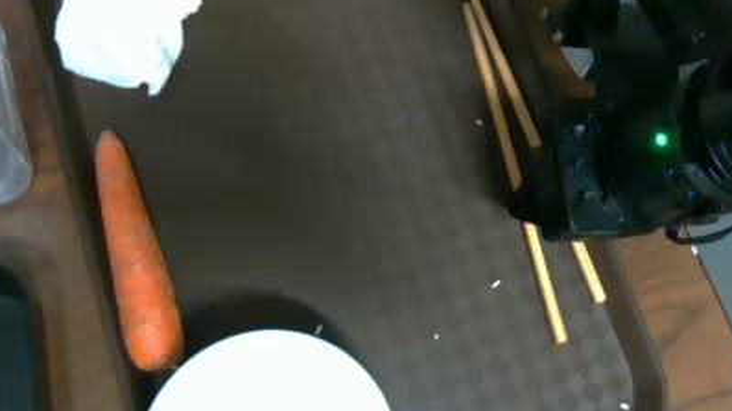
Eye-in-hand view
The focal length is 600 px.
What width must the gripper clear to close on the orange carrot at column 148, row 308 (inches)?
1.0 inches wide.
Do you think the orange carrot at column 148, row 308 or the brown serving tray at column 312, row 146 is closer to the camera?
the orange carrot
